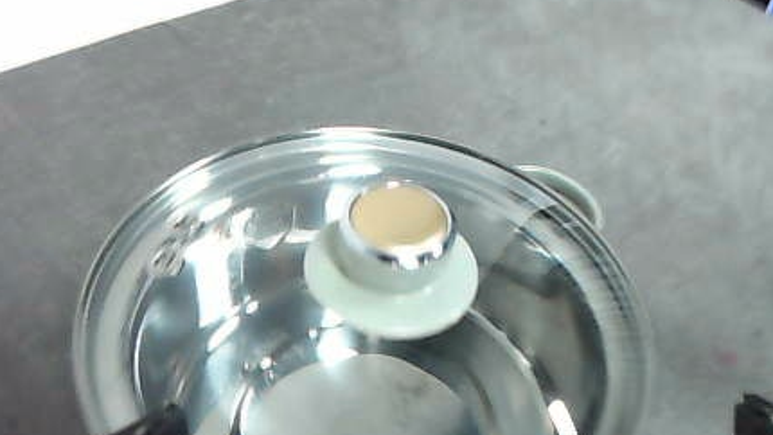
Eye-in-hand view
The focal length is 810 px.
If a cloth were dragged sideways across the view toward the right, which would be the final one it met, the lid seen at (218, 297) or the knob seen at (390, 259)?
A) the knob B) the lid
A) the knob
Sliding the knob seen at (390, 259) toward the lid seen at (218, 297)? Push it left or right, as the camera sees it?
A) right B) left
B) left
